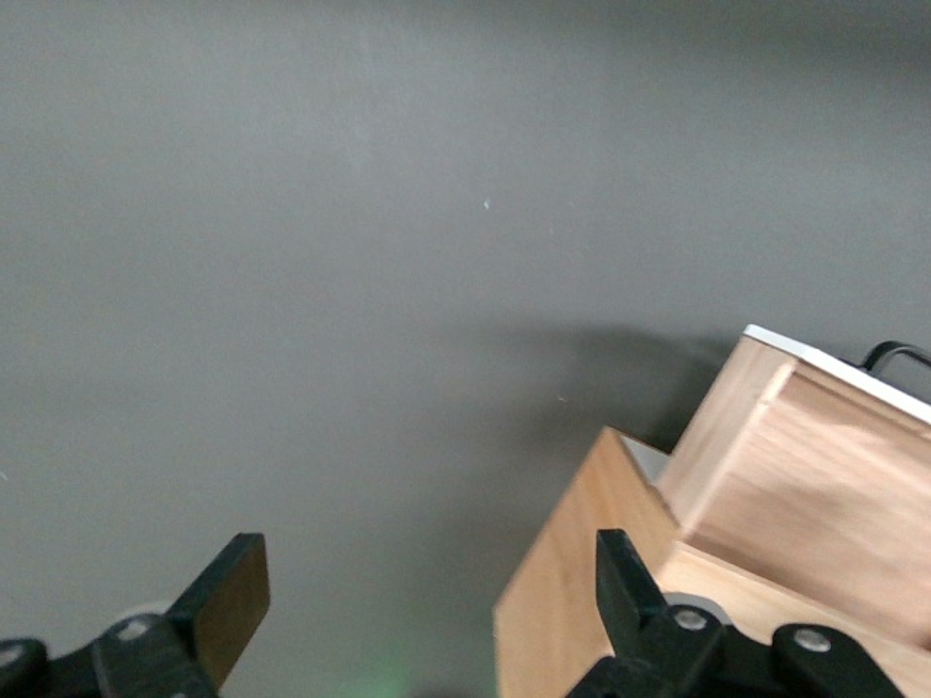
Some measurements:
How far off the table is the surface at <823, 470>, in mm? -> 133 millimeters
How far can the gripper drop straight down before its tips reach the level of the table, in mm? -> 400 millimeters
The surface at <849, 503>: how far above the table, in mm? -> 137 millimeters
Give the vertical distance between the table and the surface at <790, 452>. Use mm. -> 129 millimeters
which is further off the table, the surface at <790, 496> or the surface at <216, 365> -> the surface at <790, 496>
